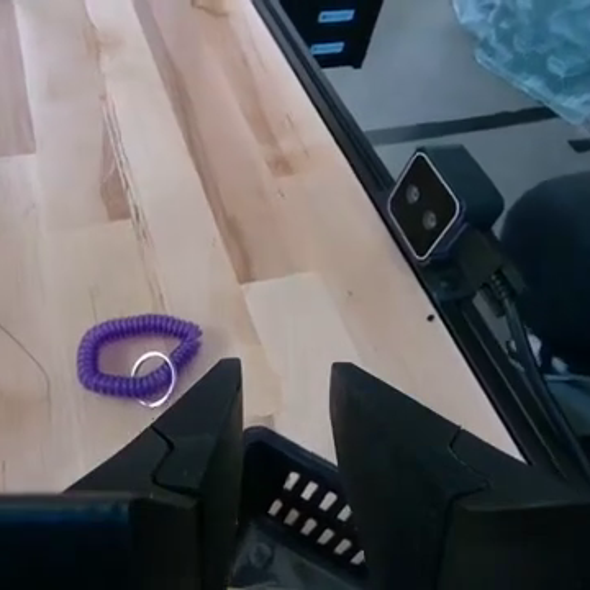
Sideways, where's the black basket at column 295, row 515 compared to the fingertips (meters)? For the black basket at column 295, row 515: 0.011 m right.
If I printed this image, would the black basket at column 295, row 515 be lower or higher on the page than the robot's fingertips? The black basket at column 295, row 515 is lower in the image.
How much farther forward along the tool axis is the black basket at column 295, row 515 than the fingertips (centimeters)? The black basket at column 295, row 515: 5.6 cm.
